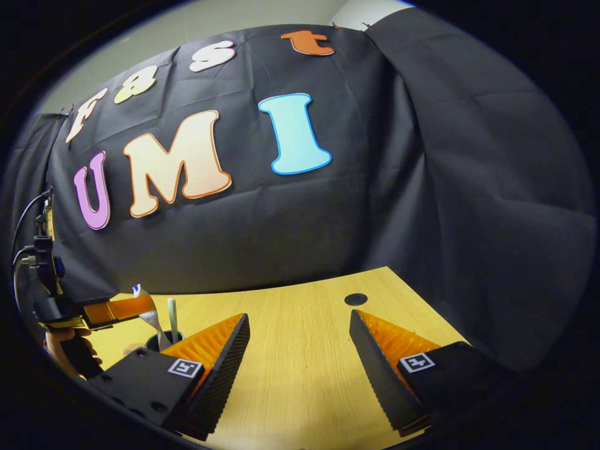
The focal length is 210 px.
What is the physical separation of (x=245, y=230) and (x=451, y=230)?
0.62 m

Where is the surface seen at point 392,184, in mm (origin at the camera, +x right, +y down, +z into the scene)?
(277, -141, 553)

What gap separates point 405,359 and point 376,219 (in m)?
0.54

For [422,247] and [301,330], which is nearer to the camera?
[301,330]

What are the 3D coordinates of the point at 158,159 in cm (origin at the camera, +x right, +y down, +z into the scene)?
(-44.4, -23.8, 48.8)

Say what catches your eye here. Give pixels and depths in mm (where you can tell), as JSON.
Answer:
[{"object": "yellow wooden desktop", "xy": [299, 312], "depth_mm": 411}, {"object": "dark cup", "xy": [160, 342]}, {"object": "pale toothbrush handle", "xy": [172, 319]}, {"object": "toothpaste", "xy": [147, 314]}]

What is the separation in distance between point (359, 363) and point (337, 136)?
604 millimetres

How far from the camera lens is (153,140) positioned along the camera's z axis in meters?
0.47

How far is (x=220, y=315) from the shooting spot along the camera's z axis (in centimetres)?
43.0

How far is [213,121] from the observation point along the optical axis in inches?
19.75

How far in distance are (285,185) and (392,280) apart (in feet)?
1.32

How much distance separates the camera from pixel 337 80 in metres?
0.50

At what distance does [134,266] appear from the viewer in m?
0.54

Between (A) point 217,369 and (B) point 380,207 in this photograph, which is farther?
(B) point 380,207

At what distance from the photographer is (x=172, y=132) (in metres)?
0.48

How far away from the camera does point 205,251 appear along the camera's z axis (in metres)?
0.55

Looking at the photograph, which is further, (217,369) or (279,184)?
(279,184)

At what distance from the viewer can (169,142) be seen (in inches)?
19.18
